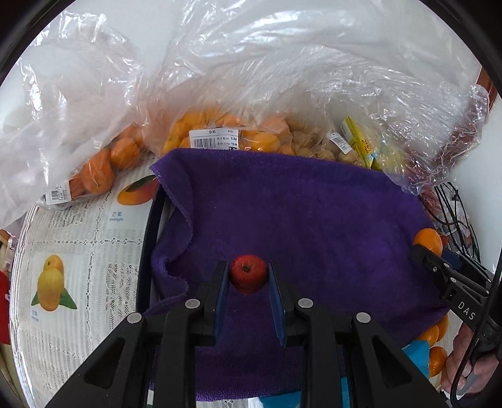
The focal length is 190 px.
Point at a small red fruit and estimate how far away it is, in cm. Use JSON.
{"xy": [248, 273], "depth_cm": 11.1}
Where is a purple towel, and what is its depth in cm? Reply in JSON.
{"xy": [301, 213], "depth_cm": 19.6}
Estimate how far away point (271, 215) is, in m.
0.190
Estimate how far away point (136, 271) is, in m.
0.144
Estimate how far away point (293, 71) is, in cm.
12.4
